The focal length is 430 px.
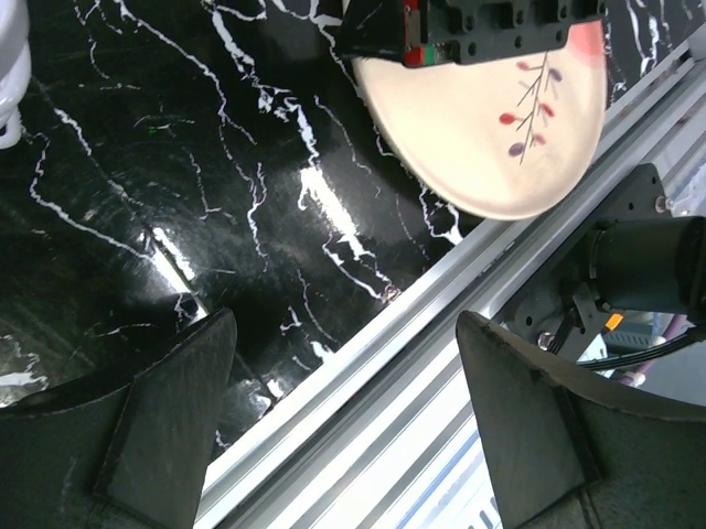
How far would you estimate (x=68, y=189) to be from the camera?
163mm

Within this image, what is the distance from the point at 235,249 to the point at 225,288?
0.059 feet

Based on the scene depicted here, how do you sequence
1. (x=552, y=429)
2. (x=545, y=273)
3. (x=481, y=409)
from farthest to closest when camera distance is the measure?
(x=545, y=273) > (x=481, y=409) > (x=552, y=429)

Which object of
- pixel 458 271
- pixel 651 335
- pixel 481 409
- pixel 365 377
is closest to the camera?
pixel 481 409

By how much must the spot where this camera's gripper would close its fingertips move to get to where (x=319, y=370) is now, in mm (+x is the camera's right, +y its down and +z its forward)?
(-16, 32, 65)

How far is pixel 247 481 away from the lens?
0.648ft

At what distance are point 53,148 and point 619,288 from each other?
32.1 centimetres

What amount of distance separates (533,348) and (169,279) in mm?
144

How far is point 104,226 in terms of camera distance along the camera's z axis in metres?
0.169

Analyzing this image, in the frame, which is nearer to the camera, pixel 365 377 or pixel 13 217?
pixel 13 217

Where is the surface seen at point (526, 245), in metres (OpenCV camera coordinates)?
(0.118, -0.016, 0.295)

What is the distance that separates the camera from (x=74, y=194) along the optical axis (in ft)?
0.537

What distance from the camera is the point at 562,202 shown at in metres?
0.316

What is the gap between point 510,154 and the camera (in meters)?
0.266

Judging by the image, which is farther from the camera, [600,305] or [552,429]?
[600,305]

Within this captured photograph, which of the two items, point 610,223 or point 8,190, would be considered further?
point 610,223

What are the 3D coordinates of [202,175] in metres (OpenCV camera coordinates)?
(-0.066, -0.040, 0.187)

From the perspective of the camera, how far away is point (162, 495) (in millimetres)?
90

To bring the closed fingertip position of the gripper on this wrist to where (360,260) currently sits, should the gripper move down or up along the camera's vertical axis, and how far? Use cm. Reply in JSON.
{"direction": "up", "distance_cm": 2.3}

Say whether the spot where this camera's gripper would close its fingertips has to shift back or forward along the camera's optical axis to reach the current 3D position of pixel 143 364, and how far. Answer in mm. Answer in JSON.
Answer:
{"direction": "back", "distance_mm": 56}

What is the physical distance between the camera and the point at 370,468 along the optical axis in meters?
0.226

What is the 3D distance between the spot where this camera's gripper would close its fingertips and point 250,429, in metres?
0.086

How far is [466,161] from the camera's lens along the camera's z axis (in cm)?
24.7

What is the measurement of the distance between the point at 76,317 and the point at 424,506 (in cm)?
20.4

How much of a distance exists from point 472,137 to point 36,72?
209 mm

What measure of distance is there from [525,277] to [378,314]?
0.116 metres

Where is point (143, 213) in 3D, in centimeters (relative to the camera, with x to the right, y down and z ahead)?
(-8.6, -2.3, 17.6)
